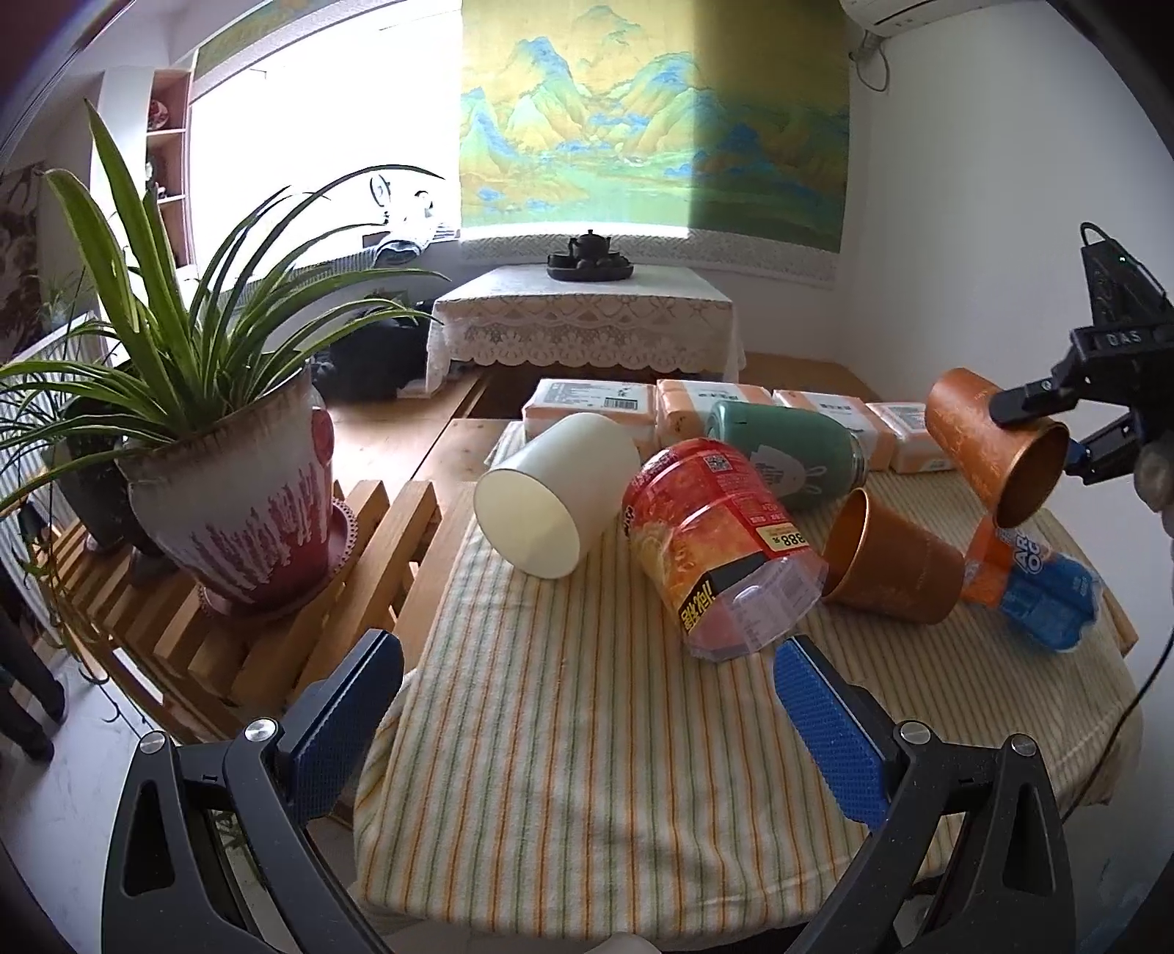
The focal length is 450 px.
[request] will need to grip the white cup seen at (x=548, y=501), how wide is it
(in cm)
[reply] 6.8 cm, roughly.
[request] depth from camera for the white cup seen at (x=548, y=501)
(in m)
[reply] 0.237 m.
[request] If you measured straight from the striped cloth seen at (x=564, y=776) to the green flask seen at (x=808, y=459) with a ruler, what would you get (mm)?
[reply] It comes to 251 mm.
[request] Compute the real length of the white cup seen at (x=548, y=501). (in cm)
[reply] 11.2 cm or so.
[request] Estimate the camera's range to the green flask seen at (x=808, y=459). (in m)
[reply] Looks like 0.289 m.
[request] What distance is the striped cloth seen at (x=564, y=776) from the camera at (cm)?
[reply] Close to 17.4 cm.
